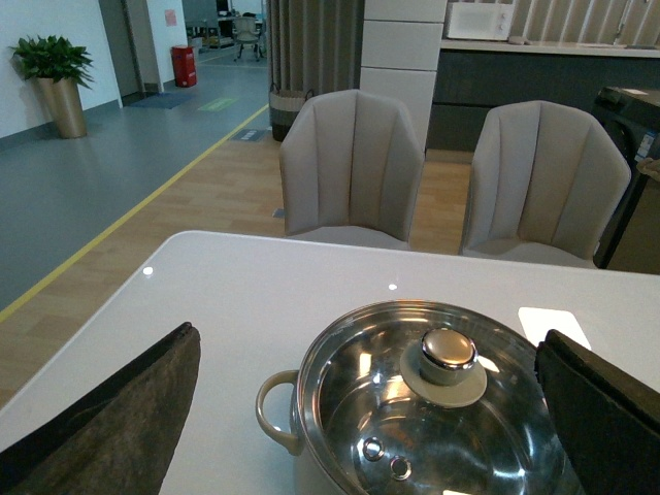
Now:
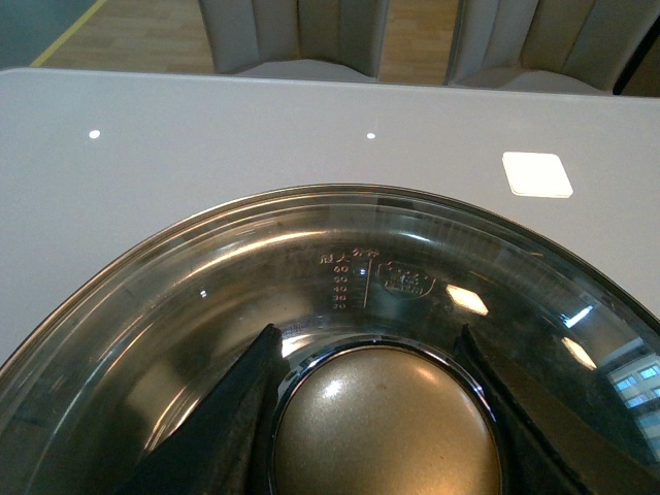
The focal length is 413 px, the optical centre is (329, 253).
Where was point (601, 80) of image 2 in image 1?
[582, 252]
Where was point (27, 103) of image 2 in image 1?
[199, 252]
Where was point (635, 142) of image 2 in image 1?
[586, 296]
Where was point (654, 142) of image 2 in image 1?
[598, 297]
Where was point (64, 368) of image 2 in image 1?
[321, 359]
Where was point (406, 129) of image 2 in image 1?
[437, 281]
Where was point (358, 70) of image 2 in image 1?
[393, 236]
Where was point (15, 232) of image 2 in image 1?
[207, 326]
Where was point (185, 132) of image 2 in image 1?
[298, 275]
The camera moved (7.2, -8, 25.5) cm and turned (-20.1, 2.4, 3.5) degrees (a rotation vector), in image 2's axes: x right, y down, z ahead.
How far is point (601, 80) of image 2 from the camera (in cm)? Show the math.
Match in image 1: (582, 252)
Lens distortion: small
With the camera's turn undone = (582, 252) rotated by (20.1, -2.4, -3.5) degrees = (571, 87)
Shift in x = 571 - 601 = -30 px
Pixels from centre = 571 - 329 = 242 px
Depth = (focal length × move right - pixels from centre × move ahead) / shift = (413 × 7.2 - 242 × 25.5) / (-30) = (2973.6 - 6171) / (-30) = -3197.4 / (-30) = 106.6 cm
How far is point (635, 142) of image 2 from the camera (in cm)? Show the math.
Match in image 1: (586, 296)
Lens distortion: small
With the camera's turn undone = (586, 296) rotated by (20.1, -2.4, -3.5) degrees = (568, 134)
Shift in x = 568 - 635 = -67 px
Pixels from centre = 568 - 329 = 239 px
Depth = (focal length × move right - pixels from centre × move ahead) / shift = (413 × 7.2 - 239 × 25.5) / (-67) = (2973.6 - 6094.5) / (-67) = -3120.9 / (-67) = 46.6 cm
